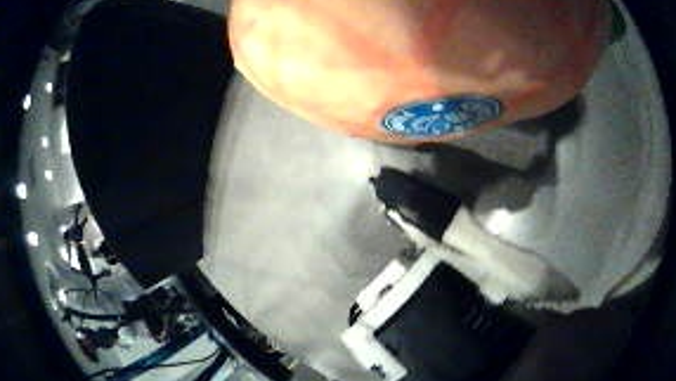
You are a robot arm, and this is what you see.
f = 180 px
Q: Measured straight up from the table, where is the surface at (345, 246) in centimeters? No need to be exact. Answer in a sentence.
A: It's 0 cm up.
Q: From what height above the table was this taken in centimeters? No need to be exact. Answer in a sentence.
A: The camera is at 9 cm.
